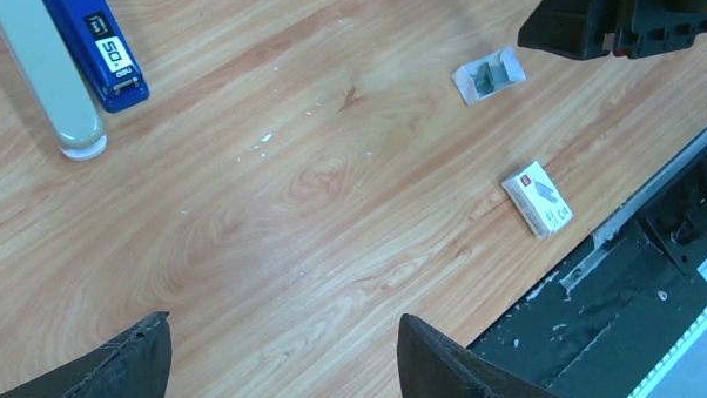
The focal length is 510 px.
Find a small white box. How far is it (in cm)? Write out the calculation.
Pixel: (532, 190)
Edge pixels: (519, 172), (558, 229)
Apparent size = √((558 - 519)² + (229 - 172)²) = 69 px
Real size ≈ 5.4 cm
Distance from the camera = focal length × real size / apparent size = 510 × 5.4 / 69 = 39.9 cm
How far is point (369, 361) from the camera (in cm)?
36.0
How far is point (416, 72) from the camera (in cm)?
40.2
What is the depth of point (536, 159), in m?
0.421
